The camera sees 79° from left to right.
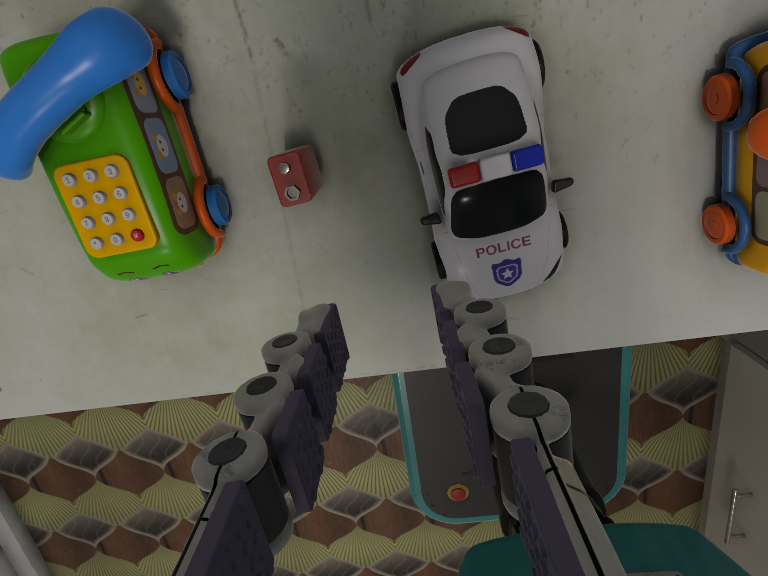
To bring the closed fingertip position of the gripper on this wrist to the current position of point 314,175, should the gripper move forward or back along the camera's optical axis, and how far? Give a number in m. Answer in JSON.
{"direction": "forward", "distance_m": 0.113}

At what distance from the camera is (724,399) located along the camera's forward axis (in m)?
1.122

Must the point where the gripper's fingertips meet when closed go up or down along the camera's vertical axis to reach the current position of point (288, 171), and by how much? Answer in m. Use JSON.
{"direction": "up", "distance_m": 0.078}

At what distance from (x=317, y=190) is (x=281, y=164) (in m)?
0.032

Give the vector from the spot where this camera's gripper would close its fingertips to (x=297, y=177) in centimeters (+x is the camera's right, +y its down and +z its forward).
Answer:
(-4.6, -7.6, 9.1)

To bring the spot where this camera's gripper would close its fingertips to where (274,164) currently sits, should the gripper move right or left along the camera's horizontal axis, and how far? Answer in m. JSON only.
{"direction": "left", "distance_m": 0.057}

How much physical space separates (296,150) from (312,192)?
0.022m

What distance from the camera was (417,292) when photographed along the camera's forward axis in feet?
1.013

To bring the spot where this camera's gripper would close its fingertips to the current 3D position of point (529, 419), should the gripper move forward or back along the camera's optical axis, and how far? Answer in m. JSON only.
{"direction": "back", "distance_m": 0.063}

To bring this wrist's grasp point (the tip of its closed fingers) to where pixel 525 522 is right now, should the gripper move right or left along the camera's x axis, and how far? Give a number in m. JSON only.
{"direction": "right", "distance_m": 0.023}

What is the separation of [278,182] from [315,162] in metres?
0.041

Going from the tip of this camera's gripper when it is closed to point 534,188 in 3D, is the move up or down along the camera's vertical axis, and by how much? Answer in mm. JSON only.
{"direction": "up", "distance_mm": 69}

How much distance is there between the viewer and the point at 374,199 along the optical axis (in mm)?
287

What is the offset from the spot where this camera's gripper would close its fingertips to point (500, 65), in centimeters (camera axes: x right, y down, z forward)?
(5.4, -12.6, 7.4)

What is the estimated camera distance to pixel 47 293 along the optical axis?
1.029 ft

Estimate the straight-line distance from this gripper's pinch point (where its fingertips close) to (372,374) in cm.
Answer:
18.9

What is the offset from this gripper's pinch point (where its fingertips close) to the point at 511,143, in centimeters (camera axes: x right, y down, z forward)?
(6.0, -8.8, 7.4)

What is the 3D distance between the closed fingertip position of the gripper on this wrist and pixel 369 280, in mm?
160

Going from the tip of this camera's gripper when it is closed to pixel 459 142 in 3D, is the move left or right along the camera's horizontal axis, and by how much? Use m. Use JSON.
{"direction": "right", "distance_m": 0.035}

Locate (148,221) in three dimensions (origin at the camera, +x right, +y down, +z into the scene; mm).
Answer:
(-119, -34, 234)
